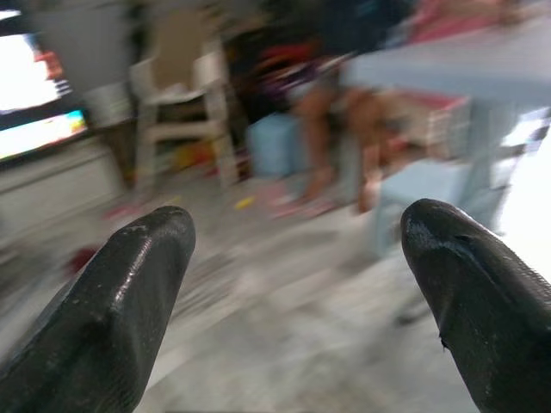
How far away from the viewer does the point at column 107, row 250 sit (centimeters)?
around 7.2 cm
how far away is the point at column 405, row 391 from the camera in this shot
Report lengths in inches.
around 32.7 in
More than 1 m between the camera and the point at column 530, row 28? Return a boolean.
false
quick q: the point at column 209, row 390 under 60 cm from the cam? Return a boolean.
false
